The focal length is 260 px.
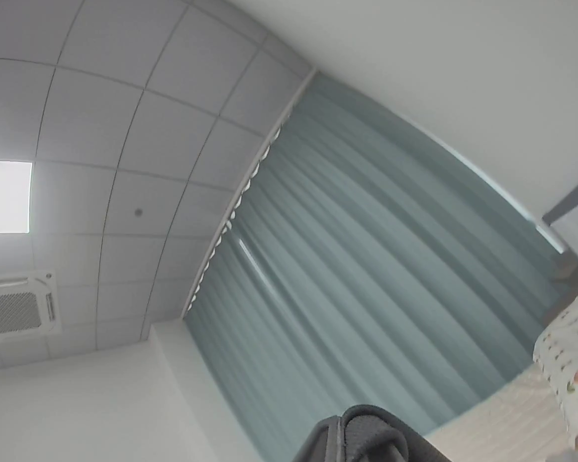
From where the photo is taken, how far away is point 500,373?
3.255 feet

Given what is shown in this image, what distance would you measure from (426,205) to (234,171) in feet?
5.663

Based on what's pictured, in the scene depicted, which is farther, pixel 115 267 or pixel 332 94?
pixel 115 267

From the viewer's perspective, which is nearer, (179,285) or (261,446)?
(261,446)

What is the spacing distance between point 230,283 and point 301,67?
84.08 inches

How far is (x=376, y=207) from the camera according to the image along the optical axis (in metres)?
1.666

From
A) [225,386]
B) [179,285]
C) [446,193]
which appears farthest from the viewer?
[179,285]

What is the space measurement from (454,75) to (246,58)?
1.638 metres

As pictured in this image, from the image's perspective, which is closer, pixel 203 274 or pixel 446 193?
pixel 446 193

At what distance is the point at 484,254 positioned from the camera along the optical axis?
3.875 feet

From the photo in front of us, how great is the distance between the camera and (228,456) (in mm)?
2107

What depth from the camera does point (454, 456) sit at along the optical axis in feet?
1.942

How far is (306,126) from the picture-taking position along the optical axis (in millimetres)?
2166

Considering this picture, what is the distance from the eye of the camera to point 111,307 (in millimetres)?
2532

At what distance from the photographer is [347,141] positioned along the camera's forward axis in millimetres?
1876

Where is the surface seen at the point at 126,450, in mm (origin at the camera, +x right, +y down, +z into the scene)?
(-1902, 2180, 1950)

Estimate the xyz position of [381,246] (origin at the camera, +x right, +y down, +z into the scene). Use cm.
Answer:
(59.9, 9.3, 161.4)

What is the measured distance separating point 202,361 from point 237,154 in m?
2.469

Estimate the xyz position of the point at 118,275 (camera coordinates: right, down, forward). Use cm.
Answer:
(-171.0, 36.4, 237.0)

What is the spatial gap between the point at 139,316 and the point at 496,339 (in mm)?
3551

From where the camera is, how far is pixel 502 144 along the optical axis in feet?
2.327

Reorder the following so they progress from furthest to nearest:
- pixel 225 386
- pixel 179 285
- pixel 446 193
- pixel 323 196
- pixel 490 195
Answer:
pixel 179 285
pixel 225 386
pixel 323 196
pixel 446 193
pixel 490 195

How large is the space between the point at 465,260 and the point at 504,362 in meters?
0.650
